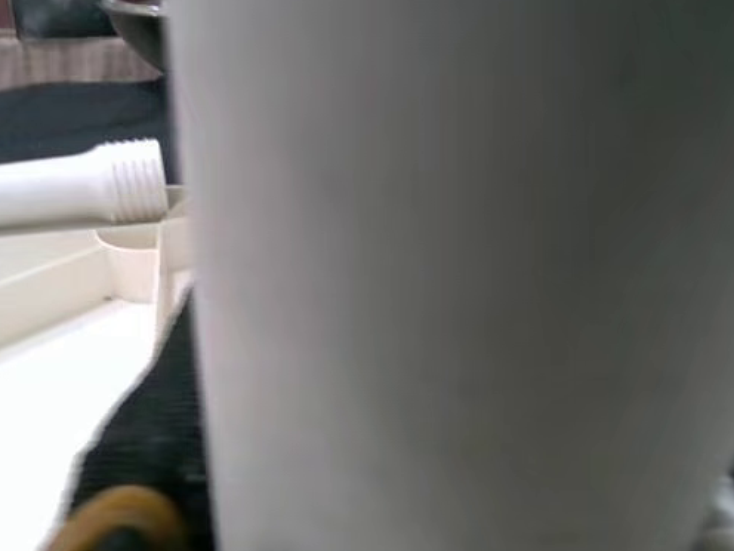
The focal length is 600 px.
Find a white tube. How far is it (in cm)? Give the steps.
Pixel: (111, 182)
Edge pixels: (3, 164), (9, 229)
Span in the image = sqrt((9 - 3)**2 + (229 - 164)**2) = 65 px
True span ~ 3.8 cm
Depth = focal length * true span / span in the image = 600 * 3.8 / 65 = 35.1 cm
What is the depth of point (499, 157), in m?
0.048
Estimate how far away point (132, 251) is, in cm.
31.7
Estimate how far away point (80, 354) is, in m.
0.277
